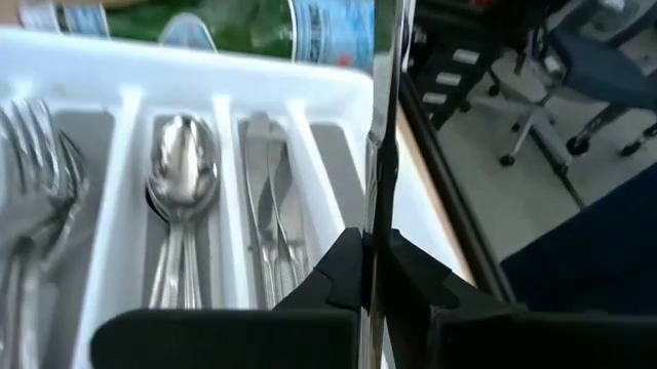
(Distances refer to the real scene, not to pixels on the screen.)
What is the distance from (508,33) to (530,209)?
130.9 cm

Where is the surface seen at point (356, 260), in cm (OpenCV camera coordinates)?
(0.6, 1.7, 7.9)

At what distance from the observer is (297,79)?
0.26 m

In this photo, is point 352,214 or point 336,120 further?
point 336,120

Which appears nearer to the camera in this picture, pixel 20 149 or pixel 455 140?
pixel 20 149

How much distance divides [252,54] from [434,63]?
35.3 cm

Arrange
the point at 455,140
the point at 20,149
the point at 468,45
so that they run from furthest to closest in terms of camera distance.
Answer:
the point at 455,140, the point at 468,45, the point at 20,149

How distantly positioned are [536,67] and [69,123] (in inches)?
75.73

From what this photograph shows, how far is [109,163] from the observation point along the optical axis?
187 mm

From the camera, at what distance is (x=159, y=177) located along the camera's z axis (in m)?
0.18

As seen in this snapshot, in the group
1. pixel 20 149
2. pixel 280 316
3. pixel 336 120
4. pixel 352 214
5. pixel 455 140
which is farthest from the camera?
pixel 455 140

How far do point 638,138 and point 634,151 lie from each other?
136 mm

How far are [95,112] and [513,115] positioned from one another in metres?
2.20

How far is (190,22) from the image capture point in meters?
0.23

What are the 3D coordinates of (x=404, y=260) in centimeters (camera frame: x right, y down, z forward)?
(1.8, 1.7, 8.0)

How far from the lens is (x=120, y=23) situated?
0.22 metres

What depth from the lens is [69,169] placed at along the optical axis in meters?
0.18

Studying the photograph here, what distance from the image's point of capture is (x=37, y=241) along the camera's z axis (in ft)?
0.51

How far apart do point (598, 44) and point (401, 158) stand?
2.12 metres

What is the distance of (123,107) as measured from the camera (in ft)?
0.73

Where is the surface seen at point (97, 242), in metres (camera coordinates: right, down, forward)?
(-0.107, 0.025, 0.150)

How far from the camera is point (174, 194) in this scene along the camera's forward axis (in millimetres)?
184
